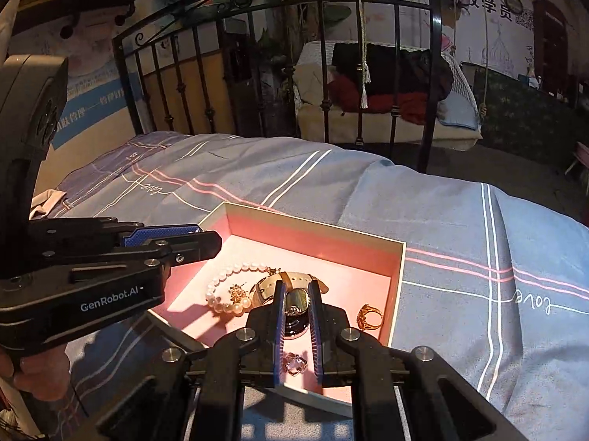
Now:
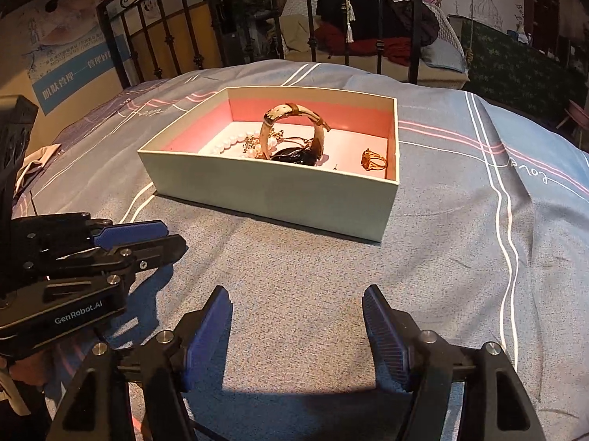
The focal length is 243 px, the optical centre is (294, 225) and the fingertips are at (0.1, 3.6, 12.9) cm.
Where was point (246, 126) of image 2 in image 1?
[243, 249]
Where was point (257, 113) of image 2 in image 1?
[254, 232]
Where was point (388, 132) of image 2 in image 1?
[392, 272]
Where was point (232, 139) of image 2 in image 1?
[228, 270]
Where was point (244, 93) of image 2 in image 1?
[242, 210]
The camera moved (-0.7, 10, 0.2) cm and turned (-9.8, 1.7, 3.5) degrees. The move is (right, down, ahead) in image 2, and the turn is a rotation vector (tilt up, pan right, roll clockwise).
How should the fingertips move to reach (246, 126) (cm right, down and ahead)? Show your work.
In image 1: (243, 249)
Lens distortion: too large to triangulate
Depth by eye ~ 27.2 cm
Right of the camera ~ -5.8 cm
Down from the camera ~ -11.9 cm
Offset = (right, down, depth) - fingertips = (-5.8, -11.9, 27.2) - (0.1, 3.6, 12.9) = (-5.9, -15.5, 14.3) cm
Would closing now pinch that exact spot? no
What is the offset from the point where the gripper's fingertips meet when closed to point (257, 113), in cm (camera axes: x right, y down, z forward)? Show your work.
In image 1: (254, 232)
Lens distortion: too large to triangulate
Depth by eye ~ 26.8 cm
Right of the camera ~ -4.5 cm
Down from the camera ~ -13.5 cm
Offset = (right, down, depth) - fingertips = (-4.5, -13.5, 26.8) - (0.1, 3.6, 12.9) = (-4.6, -17.1, 13.9) cm
Would closing now pinch that exact spot? no
